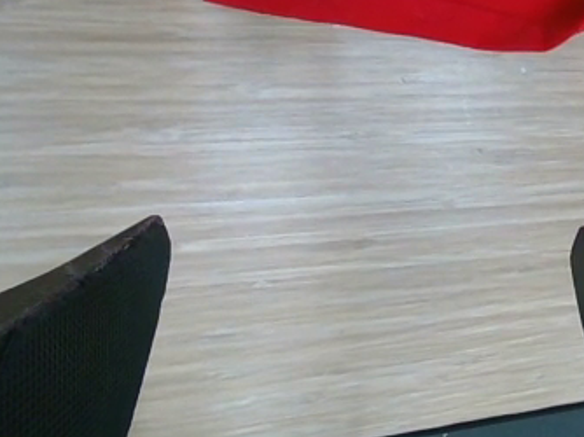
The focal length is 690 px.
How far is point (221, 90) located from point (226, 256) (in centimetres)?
7.5

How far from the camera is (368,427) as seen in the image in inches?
14.49

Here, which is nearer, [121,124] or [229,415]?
[121,124]

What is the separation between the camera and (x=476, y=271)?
342mm

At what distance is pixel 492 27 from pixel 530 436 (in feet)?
0.783

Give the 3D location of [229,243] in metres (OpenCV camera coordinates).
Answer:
(-0.026, 0.010, 0.311)

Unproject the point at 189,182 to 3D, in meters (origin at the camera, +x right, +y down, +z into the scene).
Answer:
(-0.042, -0.016, 0.296)

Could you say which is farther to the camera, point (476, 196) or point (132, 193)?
point (476, 196)

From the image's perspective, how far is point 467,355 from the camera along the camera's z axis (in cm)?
36.2

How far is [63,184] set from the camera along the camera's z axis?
0.288 meters

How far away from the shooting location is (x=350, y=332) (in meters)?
0.342

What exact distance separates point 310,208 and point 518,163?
103 millimetres

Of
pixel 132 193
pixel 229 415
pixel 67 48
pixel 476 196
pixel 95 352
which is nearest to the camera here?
pixel 95 352

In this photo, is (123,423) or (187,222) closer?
(123,423)

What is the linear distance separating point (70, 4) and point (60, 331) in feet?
0.622

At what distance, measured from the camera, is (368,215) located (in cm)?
31.8

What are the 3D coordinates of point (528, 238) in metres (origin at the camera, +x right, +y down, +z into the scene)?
(0.120, 0.011, 0.340)

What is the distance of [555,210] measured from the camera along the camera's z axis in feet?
1.102

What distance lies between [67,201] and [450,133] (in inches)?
6.51

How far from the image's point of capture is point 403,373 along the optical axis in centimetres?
35.8

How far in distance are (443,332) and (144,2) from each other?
0.214 m

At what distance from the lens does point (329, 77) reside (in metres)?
0.288

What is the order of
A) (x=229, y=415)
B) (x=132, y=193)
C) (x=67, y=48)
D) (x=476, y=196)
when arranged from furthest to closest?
(x=229, y=415) → (x=476, y=196) → (x=132, y=193) → (x=67, y=48)
